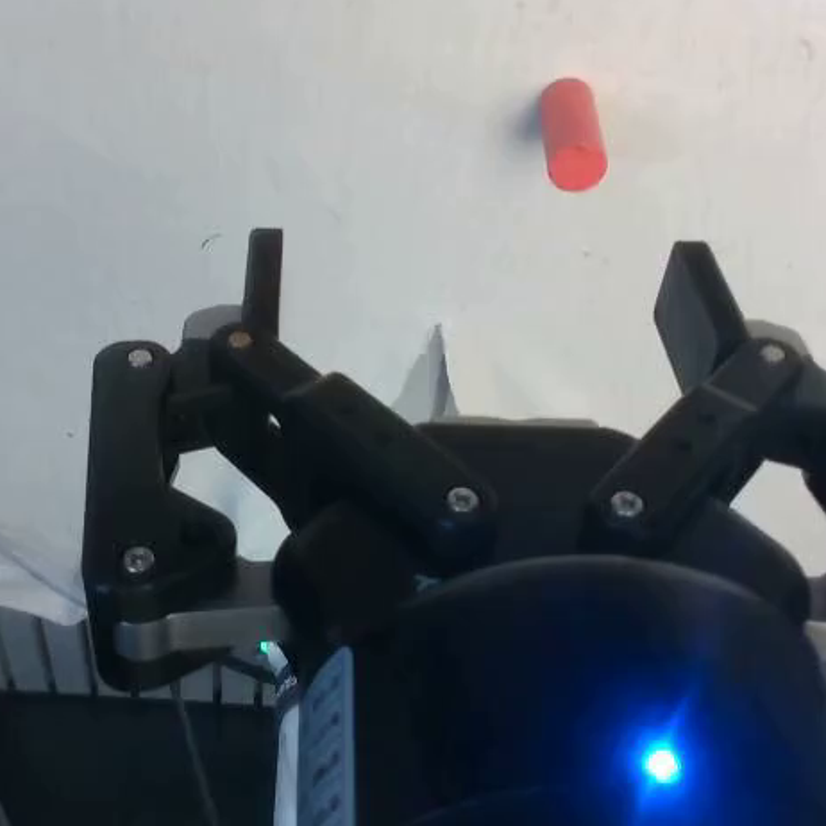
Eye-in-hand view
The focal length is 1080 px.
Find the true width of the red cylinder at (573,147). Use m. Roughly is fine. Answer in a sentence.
My estimate is 0.03 m.
